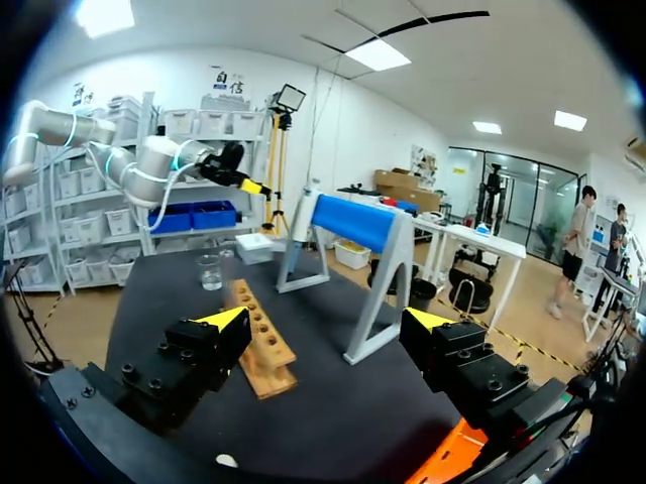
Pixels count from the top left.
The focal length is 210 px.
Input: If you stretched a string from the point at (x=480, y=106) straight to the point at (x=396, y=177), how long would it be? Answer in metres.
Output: 2.11 m.
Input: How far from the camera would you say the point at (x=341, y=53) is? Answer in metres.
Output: 1.89 m.
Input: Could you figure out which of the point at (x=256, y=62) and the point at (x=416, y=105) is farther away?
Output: The point at (x=416, y=105).
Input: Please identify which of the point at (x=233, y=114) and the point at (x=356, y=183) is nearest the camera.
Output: The point at (x=233, y=114).
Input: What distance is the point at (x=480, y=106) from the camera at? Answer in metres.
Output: 2.37 m.
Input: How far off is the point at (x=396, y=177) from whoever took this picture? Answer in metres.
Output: 3.34 m.
